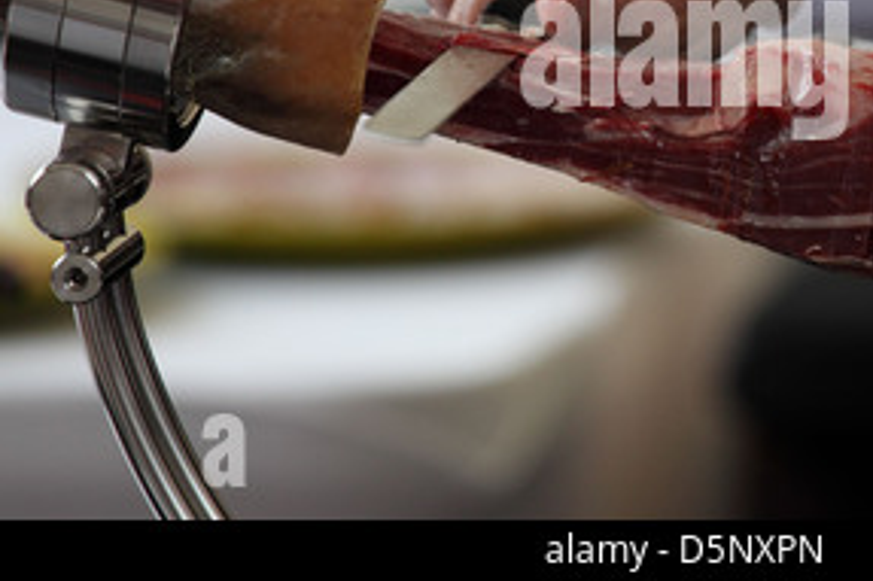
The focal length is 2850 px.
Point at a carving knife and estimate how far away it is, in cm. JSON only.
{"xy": [448, 80], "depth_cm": 98.7}
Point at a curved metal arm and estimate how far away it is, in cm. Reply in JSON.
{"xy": [114, 311], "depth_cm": 95.6}
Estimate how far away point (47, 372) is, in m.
1.566
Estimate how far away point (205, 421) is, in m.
1.559
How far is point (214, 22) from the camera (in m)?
0.972
